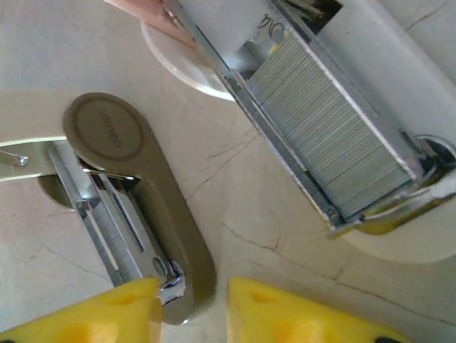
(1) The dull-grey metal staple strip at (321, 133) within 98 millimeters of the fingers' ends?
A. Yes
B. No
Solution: A
